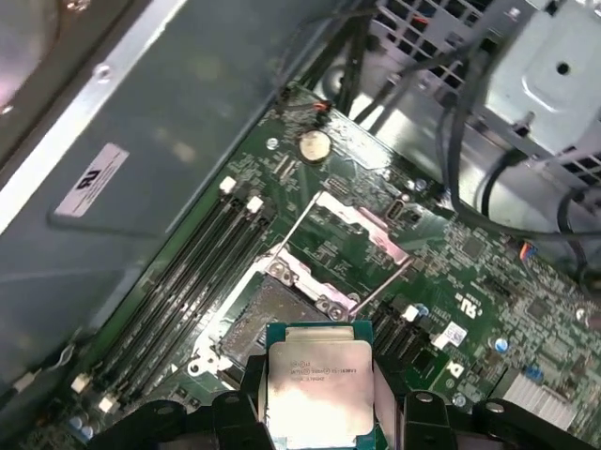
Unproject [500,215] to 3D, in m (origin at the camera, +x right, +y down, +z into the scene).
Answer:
(0.141, -0.010, 0.258)

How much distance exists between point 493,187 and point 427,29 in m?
0.11

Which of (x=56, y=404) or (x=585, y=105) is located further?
(x=56, y=404)

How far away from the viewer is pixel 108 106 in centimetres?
9.8

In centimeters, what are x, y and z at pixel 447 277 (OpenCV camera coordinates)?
(9.7, 3.1, 24.2)

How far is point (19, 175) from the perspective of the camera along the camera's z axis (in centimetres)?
9.3

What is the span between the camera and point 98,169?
0.427ft

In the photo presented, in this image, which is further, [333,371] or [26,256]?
[333,371]

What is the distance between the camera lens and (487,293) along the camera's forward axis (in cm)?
24.2

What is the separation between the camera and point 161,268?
238 mm

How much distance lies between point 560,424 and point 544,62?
8.38 inches

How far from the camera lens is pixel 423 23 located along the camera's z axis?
0.725 ft

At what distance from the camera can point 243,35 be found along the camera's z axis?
15.5cm

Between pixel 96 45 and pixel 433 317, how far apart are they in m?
0.23

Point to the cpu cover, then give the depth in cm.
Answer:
(376, 239), 24.2 cm

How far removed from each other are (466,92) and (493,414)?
142mm

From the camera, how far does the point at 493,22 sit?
19.0 centimetres
